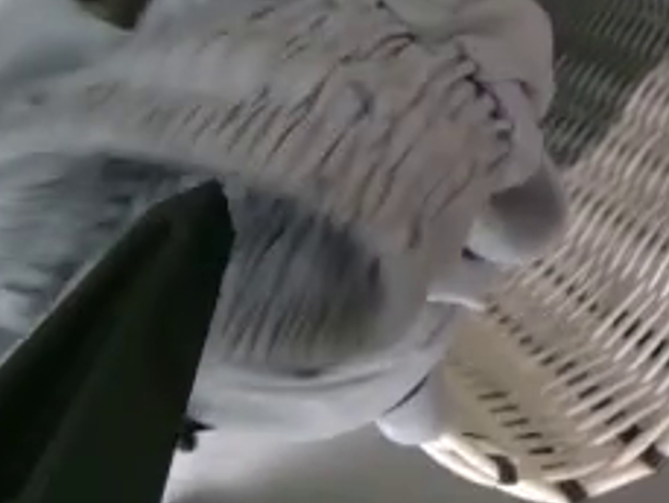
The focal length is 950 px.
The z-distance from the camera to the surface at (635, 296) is 35.5 centimeters.
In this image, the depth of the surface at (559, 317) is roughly 37.4 centimeters.
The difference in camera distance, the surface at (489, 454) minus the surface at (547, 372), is -6.4 centimeters.
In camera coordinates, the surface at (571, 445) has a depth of 31.5 centimeters.
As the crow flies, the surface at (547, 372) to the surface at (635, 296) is 4.6 centimeters.
